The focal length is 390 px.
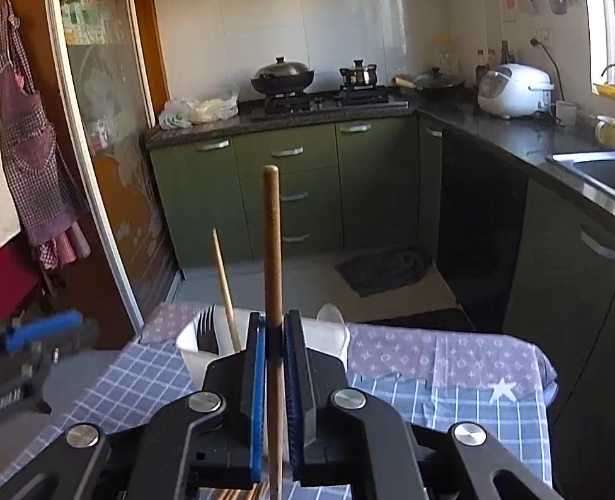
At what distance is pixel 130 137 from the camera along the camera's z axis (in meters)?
1.529

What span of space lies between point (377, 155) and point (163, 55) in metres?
1.332

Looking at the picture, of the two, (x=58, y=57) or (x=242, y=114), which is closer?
(x=58, y=57)

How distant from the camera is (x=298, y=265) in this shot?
2.040 metres

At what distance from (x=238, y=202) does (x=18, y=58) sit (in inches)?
46.92

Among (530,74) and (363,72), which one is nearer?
(530,74)

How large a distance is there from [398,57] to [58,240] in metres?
2.007

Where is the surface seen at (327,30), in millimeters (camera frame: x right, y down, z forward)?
(141, -1231, 1944)

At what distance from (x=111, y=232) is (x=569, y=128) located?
1.776 meters

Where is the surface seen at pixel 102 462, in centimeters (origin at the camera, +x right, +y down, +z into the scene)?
(-3.6, 4.0, 5.6)

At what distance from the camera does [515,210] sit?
3.327 feet

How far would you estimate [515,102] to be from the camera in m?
1.290

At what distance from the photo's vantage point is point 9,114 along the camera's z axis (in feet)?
3.151

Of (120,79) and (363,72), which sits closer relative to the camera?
(120,79)

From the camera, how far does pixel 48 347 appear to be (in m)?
0.188

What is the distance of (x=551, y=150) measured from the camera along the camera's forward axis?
0.964 metres

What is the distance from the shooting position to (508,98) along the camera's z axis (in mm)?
1293

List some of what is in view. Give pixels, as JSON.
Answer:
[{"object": "holder", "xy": [202, 353]}]
